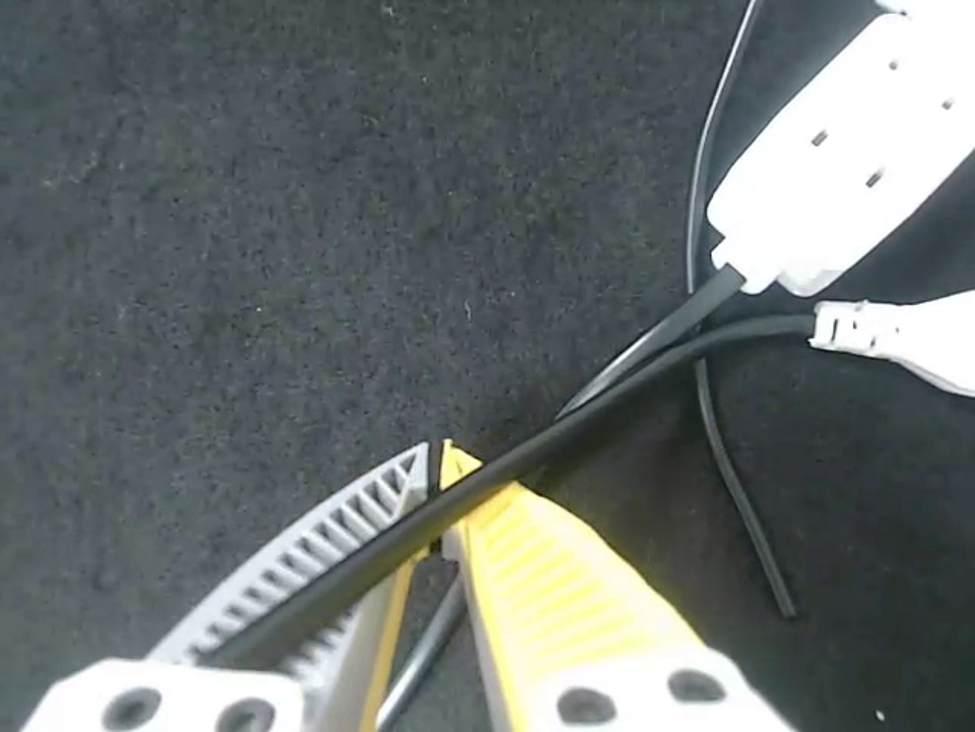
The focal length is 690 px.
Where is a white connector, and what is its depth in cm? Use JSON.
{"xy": [875, 133], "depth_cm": 12.9}
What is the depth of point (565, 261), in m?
0.147
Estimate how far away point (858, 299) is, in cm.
14.0
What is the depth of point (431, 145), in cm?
15.4
